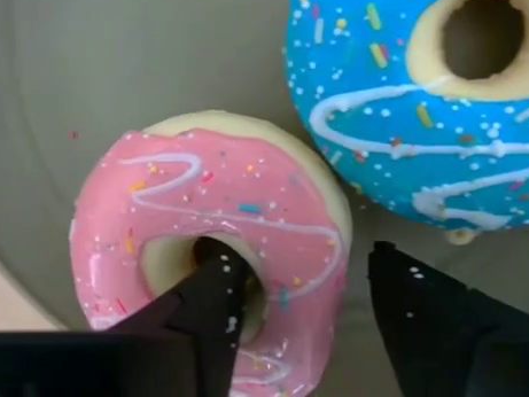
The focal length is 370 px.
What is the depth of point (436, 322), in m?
0.070
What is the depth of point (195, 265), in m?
0.102
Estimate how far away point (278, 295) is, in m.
0.088
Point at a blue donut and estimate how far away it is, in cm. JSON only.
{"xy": [490, 157], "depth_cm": 7.3}
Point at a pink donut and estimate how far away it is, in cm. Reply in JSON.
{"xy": [225, 180], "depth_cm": 8.1}
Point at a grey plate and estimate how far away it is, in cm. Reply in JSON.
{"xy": [41, 62], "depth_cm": 11.5}
